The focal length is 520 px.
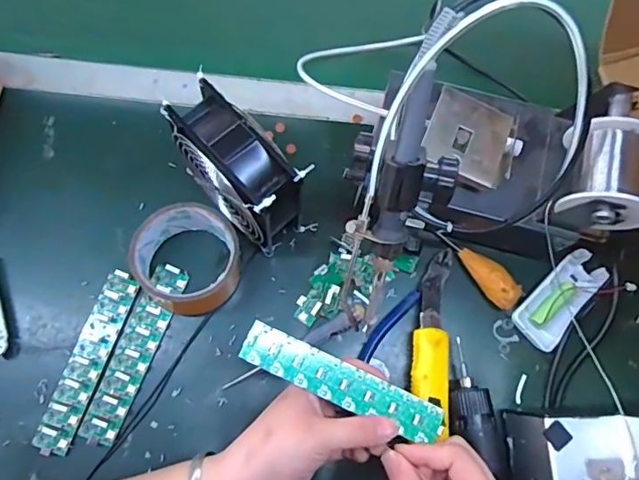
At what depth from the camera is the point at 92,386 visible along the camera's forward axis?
17.13 inches

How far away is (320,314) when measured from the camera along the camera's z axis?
1.500 ft

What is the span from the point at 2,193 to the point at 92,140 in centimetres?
9.6

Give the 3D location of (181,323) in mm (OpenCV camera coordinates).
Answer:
(-123, 74, 457)

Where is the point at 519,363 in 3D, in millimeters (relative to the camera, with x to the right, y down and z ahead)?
(175, 109, 459)

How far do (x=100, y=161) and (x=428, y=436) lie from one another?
38.0 cm

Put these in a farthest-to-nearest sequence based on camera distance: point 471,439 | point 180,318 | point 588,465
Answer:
point 180,318 > point 471,439 > point 588,465

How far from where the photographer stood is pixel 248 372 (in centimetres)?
45.1

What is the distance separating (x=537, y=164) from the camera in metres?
0.43

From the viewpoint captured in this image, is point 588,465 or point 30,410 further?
point 30,410

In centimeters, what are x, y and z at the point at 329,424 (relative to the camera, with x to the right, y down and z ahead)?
(0.7, 12.9, 36.2)

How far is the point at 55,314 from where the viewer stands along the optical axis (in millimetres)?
455

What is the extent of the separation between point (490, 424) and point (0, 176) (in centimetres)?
49.2

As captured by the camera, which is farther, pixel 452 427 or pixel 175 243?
pixel 175 243

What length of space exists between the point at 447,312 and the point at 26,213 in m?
0.40

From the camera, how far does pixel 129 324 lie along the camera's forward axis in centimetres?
45.1

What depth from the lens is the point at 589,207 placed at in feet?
1.27

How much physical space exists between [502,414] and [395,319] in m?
0.12

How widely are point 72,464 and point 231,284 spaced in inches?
7.71

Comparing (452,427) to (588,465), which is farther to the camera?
(452,427)

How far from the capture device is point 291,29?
905 mm

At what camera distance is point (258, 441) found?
353 millimetres

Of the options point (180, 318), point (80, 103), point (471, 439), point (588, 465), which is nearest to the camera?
point (588, 465)
